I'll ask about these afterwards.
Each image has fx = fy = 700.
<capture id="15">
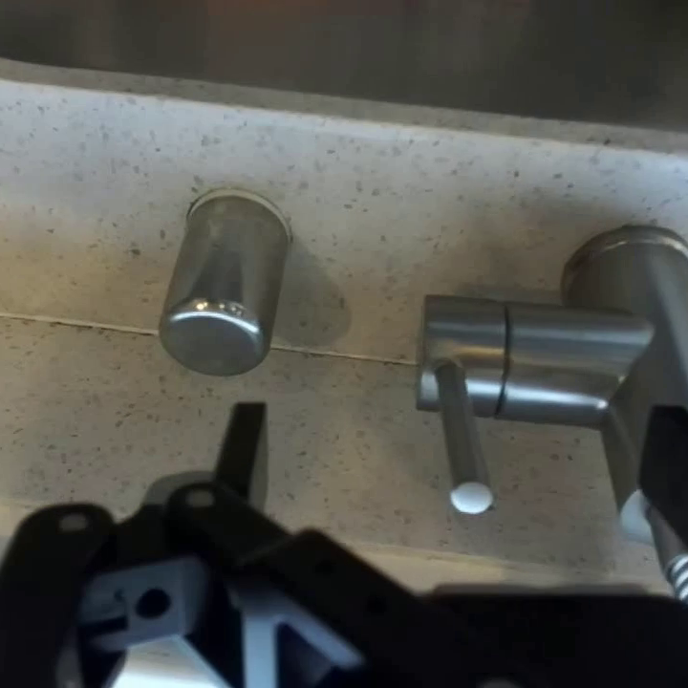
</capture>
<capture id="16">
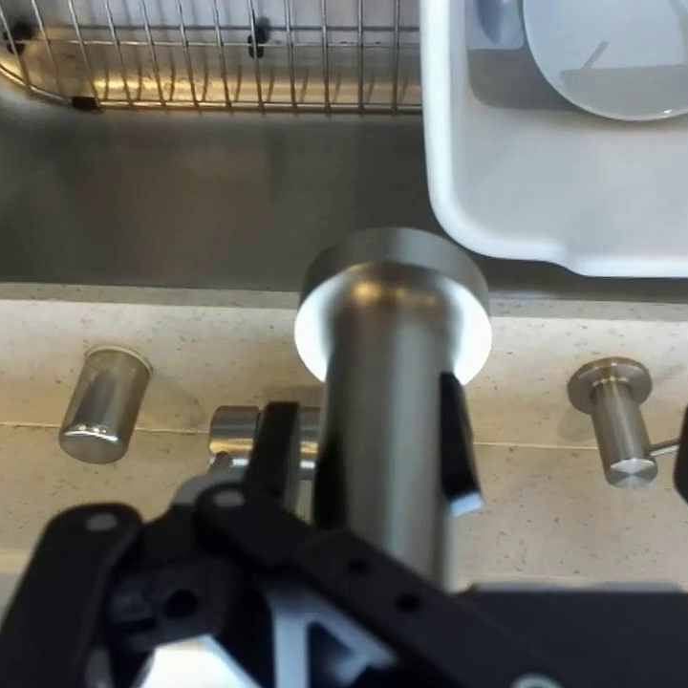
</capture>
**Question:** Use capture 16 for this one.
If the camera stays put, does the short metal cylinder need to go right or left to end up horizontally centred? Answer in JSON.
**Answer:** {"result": "right"}

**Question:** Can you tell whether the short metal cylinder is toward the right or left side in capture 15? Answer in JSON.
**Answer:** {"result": "left"}

